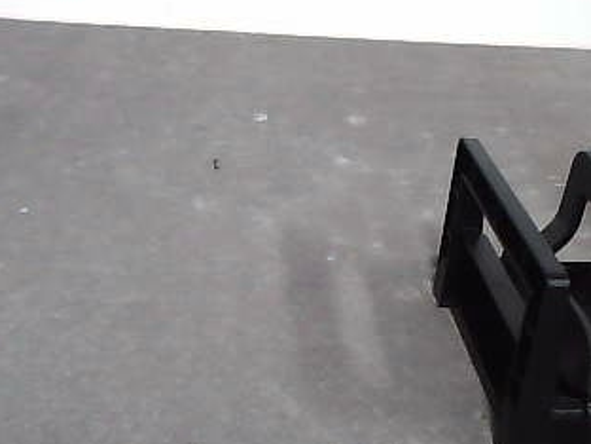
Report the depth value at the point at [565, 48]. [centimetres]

~78.5 centimetres.

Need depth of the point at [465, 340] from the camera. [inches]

~14.6 inches.

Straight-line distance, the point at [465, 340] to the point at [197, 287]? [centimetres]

~12.3 centimetres.

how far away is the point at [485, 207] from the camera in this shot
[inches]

~13.4 inches.

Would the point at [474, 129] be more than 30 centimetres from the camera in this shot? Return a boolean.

True

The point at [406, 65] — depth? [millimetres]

~714 millimetres.

